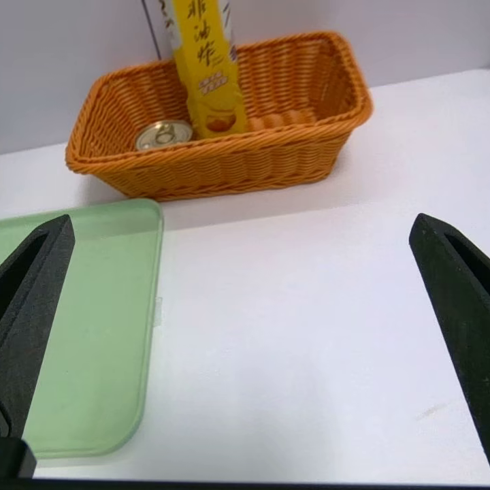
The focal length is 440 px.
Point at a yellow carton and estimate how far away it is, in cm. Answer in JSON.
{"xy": [190, 28], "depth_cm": 39.3}
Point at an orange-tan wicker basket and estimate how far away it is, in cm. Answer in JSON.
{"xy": [303, 84], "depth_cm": 51.9}
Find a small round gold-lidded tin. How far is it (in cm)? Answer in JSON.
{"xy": [169, 131], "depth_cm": 52.1}
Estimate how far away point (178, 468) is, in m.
0.299
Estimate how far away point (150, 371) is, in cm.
35.4
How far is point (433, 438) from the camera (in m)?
0.278
